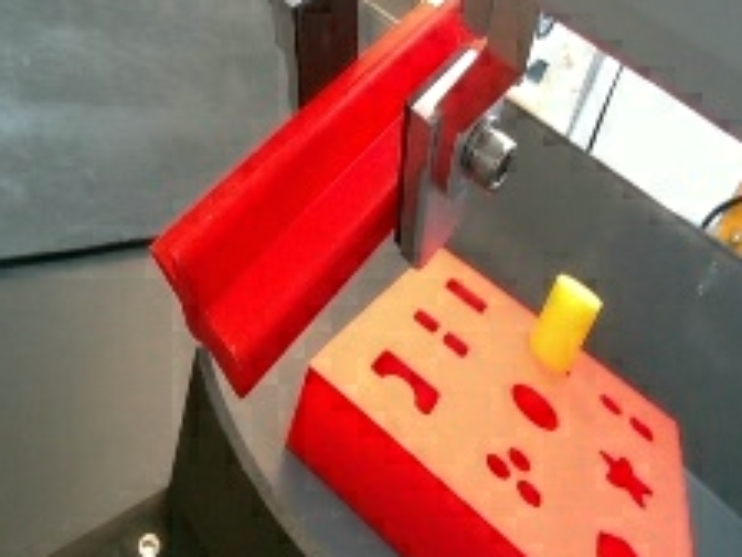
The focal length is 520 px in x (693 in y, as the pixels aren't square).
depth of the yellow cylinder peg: 38.7 cm.
